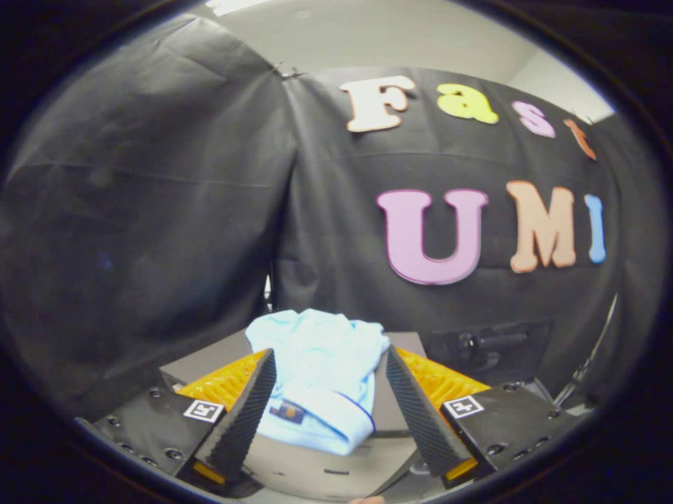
How far is pixel (351, 130) from pixel (338, 162)? Give it in centimetres. Answer: The vector from pixel (351, 130) to pixel (338, 162) has a length of 14.3cm.
Not the pixel distance, the real one: how far is pixel (306, 239) from pixel (235, 296)? Give it in centimetres. Answer: The distance of pixel (306, 239) from pixel (235, 296) is about 26.4cm.
Say how far pixel (330, 262) is from pixel (341, 222). Give it in centimetres. Answer: The segment joining pixel (330, 262) and pixel (341, 222) has a length of 13.3cm.
What's the z-distance of pixel (235, 296) from the camera? Give it in centimetres. Answer: Judging by eye, pixel (235, 296) is 49.6cm from the camera.
Which sits further from the lens, pixel (338, 162) or pixel (486, 220)? Answer: Comparing how far pixel (486, 220) and pixel (338, 162) are from the camera, the farther is pixel (338, 162).
Could you estimate how far pixel (341, 222) is from the camera? Give it in centimetres. Answer: The camera is separated from pixel (341, 222) by 64.8cm.
does pixel (351, 130) exceed 40cm in distance from the camera Answer: yes
Are the camera and pixel (306, 239) less than 100cm apart? Answer: yes
